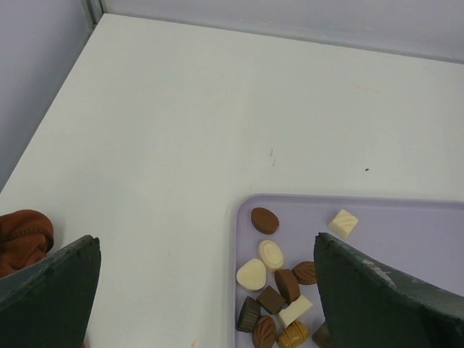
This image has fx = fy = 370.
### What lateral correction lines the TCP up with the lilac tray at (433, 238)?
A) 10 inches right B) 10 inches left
A) 10 inches right

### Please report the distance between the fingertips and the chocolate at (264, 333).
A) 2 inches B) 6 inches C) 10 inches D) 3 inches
C) 10 inches

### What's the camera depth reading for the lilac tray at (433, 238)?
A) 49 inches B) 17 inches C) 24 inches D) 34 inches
B) 17 inches

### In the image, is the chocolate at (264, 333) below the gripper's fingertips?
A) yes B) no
A) yes

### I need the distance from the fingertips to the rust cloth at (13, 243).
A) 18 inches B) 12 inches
B) 12 inches

